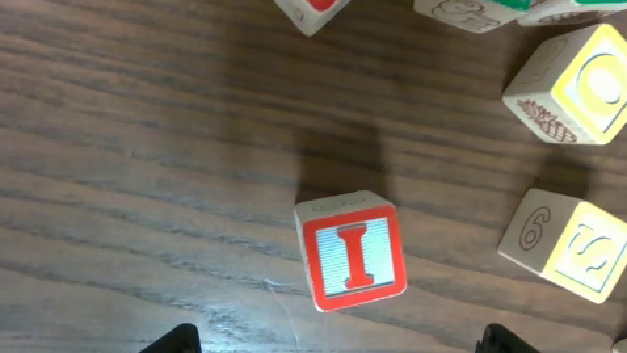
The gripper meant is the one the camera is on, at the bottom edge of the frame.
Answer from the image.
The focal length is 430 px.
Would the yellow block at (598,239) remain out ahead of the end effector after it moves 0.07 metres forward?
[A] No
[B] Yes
A
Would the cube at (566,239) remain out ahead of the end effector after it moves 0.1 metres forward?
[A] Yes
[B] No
B
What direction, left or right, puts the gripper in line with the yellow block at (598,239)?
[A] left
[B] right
B
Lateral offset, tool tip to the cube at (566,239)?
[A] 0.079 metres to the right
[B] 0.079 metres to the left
A
